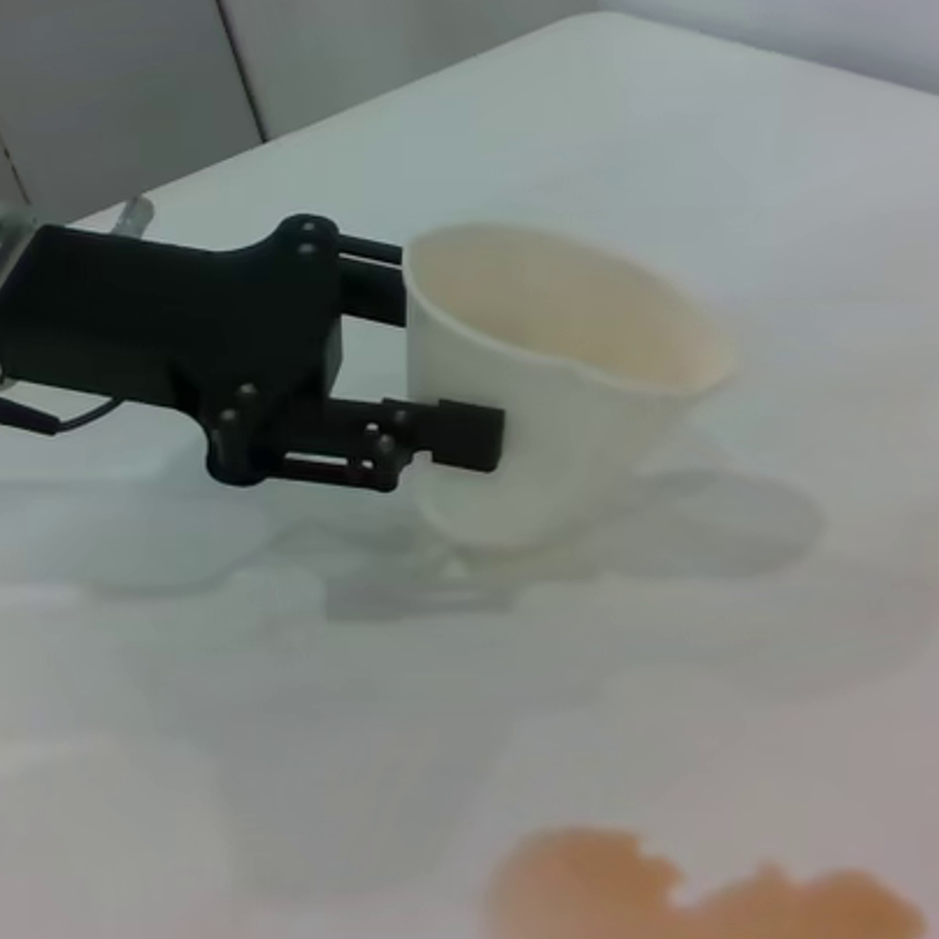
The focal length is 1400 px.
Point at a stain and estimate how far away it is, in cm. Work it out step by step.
Pixel: (700, 914)
Edge pixels: (491, 890), (896, 890)
Apparent size = 896 - 491 = 405 px
Physical size: about 8.8 cm
Depth = focal length * physical size / apparent size = 1400 * 8.8 / 405 = 30.4 cm
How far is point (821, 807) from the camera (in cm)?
32.9
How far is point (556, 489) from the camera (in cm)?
39.7
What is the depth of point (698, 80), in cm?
71.4
